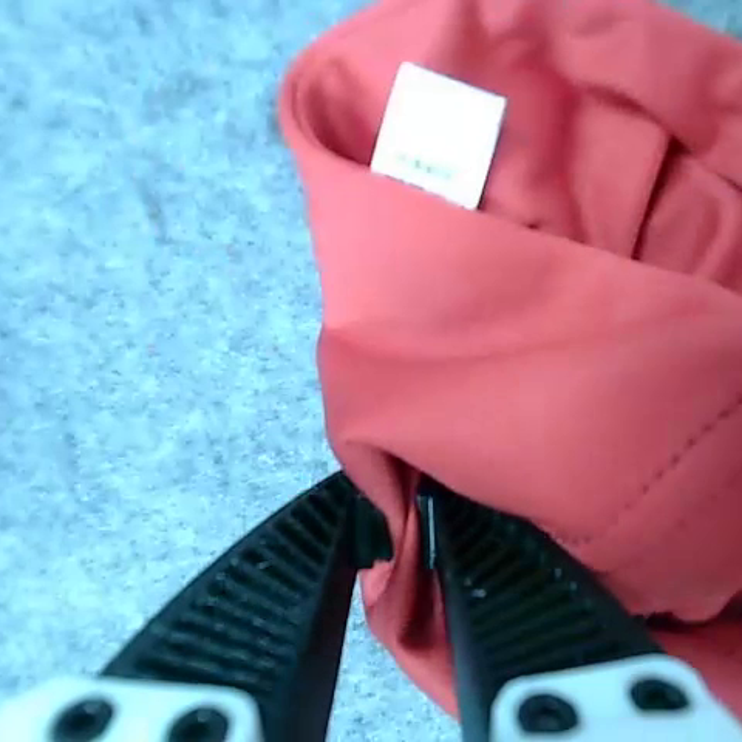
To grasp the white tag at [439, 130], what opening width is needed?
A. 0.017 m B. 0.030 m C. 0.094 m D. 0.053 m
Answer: A
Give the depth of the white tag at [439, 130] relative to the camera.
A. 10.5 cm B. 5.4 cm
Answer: A
